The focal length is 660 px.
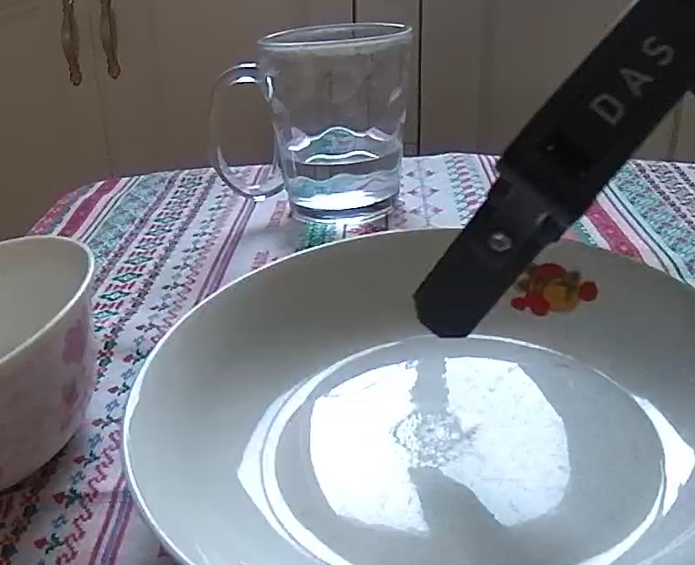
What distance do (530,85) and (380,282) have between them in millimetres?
748

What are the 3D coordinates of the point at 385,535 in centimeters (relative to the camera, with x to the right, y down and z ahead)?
(0.9, 6.2, 15.4)

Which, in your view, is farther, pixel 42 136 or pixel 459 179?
pixel 42 136

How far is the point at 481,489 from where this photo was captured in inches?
6.41

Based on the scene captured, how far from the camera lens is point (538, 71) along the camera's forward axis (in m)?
0.869

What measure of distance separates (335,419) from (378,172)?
0.181m

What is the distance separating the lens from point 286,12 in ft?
2.775

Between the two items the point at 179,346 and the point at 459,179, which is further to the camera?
the point at 459,179

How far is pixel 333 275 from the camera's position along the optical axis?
22.4 cm

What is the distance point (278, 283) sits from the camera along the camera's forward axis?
0.712 feet

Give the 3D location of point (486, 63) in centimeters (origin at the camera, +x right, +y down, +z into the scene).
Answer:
(18.1, -31.0, 86.9)

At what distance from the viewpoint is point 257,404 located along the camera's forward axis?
19.4 cm

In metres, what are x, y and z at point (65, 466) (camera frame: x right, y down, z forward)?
(-0.095, 0.056, 0.198)

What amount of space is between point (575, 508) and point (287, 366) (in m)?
0.099

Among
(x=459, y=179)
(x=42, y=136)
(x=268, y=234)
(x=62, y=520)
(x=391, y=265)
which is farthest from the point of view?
(x=42, y=136)

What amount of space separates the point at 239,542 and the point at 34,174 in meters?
0.972

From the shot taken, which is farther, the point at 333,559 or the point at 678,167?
the point at 678,167

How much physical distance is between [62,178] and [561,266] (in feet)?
3.014

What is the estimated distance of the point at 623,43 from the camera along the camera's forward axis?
10.5 cm

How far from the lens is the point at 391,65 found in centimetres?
31.4

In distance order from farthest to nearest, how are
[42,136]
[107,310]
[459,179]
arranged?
[42,136]
[459,179]
[107,310]

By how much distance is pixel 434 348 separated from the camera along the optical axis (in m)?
0.219

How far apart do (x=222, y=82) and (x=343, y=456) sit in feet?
0.742
